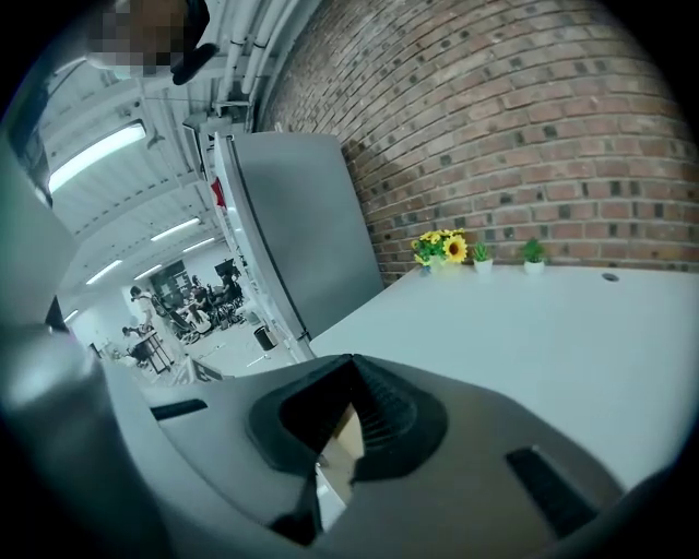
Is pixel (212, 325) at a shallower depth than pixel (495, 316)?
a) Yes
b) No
b
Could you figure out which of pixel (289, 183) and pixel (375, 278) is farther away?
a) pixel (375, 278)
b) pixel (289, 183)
a
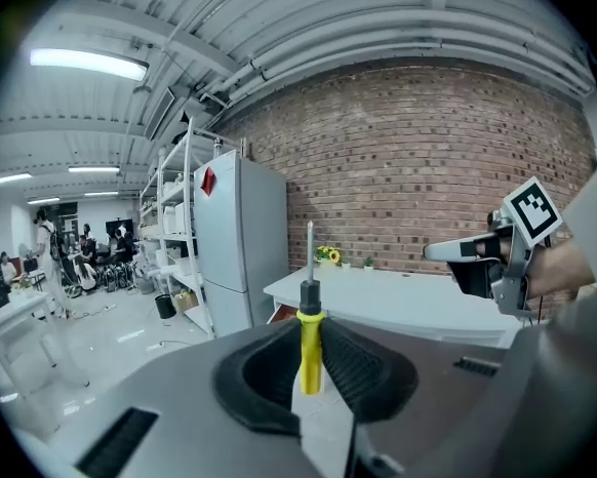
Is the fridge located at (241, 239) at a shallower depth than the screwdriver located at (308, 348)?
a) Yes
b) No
b
